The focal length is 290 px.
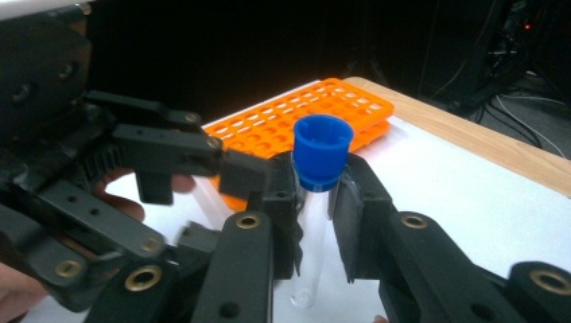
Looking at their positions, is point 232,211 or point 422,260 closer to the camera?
point 422,260

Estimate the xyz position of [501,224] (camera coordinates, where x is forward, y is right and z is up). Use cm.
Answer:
(27.6, 20.7, -5.9)

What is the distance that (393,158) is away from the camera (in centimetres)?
36.4

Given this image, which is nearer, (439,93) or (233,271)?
(233,271)

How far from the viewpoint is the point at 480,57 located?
1.264 m

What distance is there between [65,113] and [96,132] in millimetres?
14

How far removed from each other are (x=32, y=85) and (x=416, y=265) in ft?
0.427

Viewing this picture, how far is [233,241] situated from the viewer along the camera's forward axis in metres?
0.061

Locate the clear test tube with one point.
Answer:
[310,222]

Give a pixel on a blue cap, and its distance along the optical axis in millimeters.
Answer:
[321,150], 69 millimeters

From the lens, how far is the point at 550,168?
0.352 metres

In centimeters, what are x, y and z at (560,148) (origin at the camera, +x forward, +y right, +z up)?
(126.4, 120.6, 5.8)

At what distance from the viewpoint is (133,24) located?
0.770 meters

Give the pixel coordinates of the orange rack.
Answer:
(317, 111)

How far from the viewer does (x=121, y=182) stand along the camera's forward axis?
1.232 ft

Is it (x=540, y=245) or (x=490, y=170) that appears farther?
(x=490, y=170)

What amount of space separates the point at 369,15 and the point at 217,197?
1.321m

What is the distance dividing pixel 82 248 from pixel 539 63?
6.983 feet

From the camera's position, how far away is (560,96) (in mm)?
1389

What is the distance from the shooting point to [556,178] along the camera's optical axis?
0.339 m
